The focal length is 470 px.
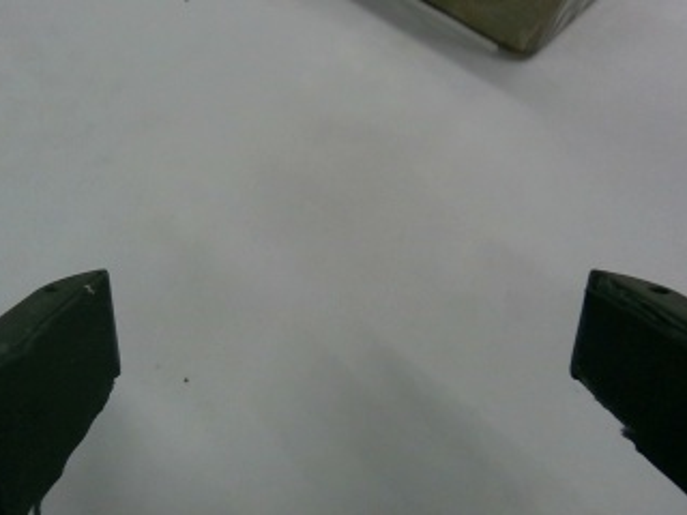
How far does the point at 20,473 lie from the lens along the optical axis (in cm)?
5.9

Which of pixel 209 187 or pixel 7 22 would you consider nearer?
pixel 209 187

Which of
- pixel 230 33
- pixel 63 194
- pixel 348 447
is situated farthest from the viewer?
pixel 230 33

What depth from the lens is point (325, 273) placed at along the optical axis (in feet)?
0.502

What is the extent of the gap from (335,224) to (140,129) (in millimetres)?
84

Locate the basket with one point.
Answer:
(512,22)

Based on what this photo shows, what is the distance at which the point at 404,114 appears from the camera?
0.188 metres

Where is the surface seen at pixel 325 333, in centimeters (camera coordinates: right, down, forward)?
(-0.6, 2.3, 14.4)

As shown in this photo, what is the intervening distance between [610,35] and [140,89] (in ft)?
0.686

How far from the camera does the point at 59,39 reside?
0.190 meters

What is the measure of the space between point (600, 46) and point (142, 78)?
0.200m

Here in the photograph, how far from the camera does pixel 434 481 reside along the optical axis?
0.128 meters

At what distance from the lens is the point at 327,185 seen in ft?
0.554

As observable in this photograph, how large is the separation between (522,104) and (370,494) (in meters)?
0.159

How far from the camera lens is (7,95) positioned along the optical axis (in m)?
0.173

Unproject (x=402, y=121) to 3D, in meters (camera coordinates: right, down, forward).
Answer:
(0.023, -0.054, 0.186)

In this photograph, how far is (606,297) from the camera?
0.084 meters
